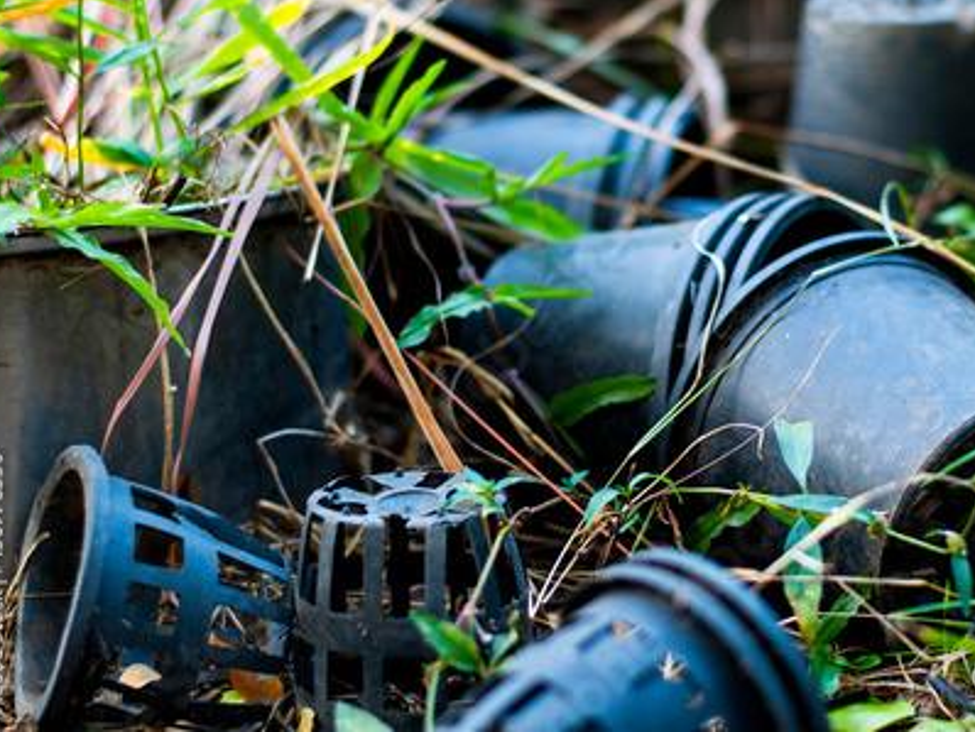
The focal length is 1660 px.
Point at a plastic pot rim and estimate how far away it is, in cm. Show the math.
Location: (82, 581)
Edge pixels: (40, 720), (89, 446)
Size in the image = √((89 − 40)² + (720 − 446)²) = 278 px
True size ≈ 5.5 cm
Depth = focal length × true size ÷ size in the image = 1660 × 5.5 ÷ 278 = 32.8 cm
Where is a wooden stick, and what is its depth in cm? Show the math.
Location: (368, 302)
Edge pixels: (273, 118), (454, 473)
Size in the image = √((454 − 273)² + (473 − 118)²) = 398 px
True size ≈ 9.1 cm
Depth = focal length × true size ÷ size in the image = 1660 × 9.1 ÷ 398 = 38.0 cm
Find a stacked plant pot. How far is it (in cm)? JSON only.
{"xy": [802, 363], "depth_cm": 38.3}
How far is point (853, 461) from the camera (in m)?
0.365
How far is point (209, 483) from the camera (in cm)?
40.3
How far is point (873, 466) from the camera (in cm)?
36.1
